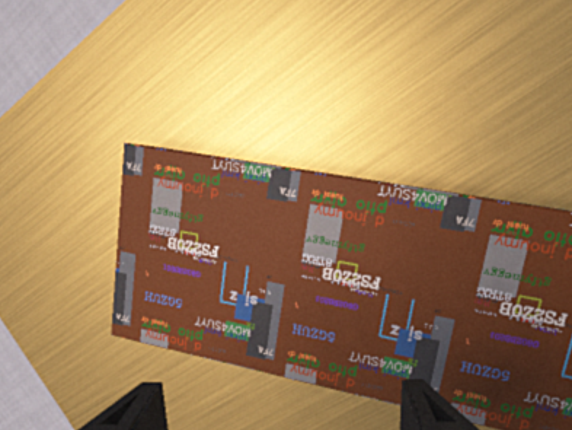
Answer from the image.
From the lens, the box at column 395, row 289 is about 16.6 cm away.
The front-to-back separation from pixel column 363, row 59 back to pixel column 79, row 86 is 3.6 cm.
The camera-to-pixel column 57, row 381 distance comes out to 24.2 cm.
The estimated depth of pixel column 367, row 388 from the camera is 17.3 cm.
